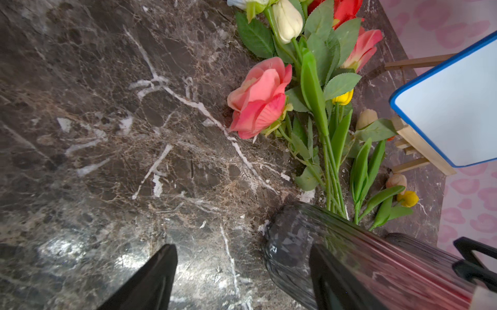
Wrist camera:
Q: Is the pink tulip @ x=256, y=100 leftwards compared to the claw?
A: no
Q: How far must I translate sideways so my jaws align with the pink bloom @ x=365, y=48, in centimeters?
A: right 17.8 centimeters
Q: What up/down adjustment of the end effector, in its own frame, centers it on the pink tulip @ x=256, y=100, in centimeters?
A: up 5.6 centimeters
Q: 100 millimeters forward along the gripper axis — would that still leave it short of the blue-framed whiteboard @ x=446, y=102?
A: yes
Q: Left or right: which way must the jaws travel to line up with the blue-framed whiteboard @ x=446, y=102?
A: right
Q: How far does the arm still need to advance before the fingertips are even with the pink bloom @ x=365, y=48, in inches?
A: about 9.0 inches
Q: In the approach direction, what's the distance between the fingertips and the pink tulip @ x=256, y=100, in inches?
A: about 4.3 inches
